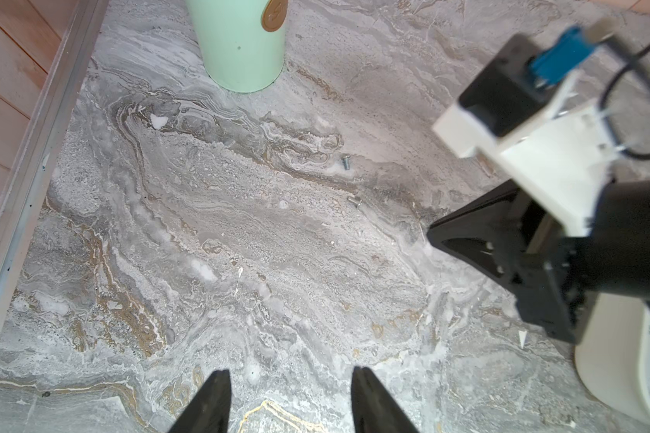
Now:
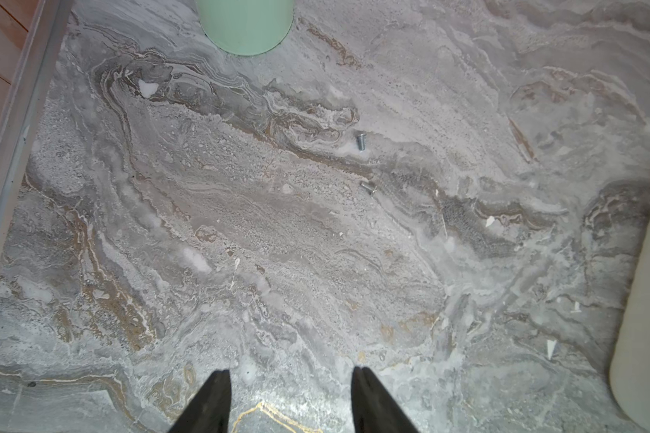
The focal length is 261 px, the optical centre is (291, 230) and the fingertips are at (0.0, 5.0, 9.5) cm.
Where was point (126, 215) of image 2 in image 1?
[139, 232]
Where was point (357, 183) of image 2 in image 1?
[345, 198]
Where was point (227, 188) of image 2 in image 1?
[230, 205]
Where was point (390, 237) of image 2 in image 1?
[375, 244]
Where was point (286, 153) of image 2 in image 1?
[281, 173]
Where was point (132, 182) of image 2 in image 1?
[145, 202]
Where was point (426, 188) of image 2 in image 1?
[404, 200]
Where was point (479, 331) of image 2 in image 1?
[459, 325]
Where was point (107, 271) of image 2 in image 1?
[120, 283]
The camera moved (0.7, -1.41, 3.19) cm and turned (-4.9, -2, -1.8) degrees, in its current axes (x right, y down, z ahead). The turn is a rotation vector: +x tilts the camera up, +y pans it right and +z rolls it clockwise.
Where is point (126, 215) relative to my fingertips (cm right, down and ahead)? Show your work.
Same point in image 1: (139, 232)
Lens distortion: small
With the camera's turn undone = (139, 232) rotated by (4.9, 2, 1.8) degrees = (151, 205)
Parallax in x = 151 - 126 = 25 px
Pixels from centre = 151 - 291 = -140 px
Depth = (focal length * move right - pixels from centre * move ahead) / parallax = (261 * 0.7 - (-140) * 3.19) / 25 = (182.7 - (-446.6)) / 25 = 629.3 / 25 = 25.2 cm
Right of the camera = (x - centre x) * depth / focal length = (126 - 291) * 25.2 / 261 = -15.9 cm
Down from the camera = (y - centre y) * depth / focal length = (215 - 230) * 25.2 / 261 = -1.4 cm
From the fingertips = (right, down, depth) - fingertips = (-15.9, -1.4, 25.2) - (0.0, 5.0, 9.5) = (-15.9, -6.4, 15.7) cm
Would the fingertips close on that exact spot? no
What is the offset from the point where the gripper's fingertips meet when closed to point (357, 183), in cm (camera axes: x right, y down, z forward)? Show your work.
Same point in image 1: (345, 198)
Lens distortion: small
With the camera's turn undone = (345, 198) rotated by (4.9, 2, 1.8) degrees = (357, 177)
Parallax in y = 177 - 183 = -6 px, too small to triangulate
Depth: about 27.1 cm
Right of the camera: about 6.9 cm
Down from the camera: about -4.5 cm
From the fingertips = (right, down, depth) - fingertips = (6.9, -4.5, 27.1) - (0.0, 5.0, 9.5) = (6.9, -9.5, 17.6) cm
Would the fingertips close on that exact spot? no
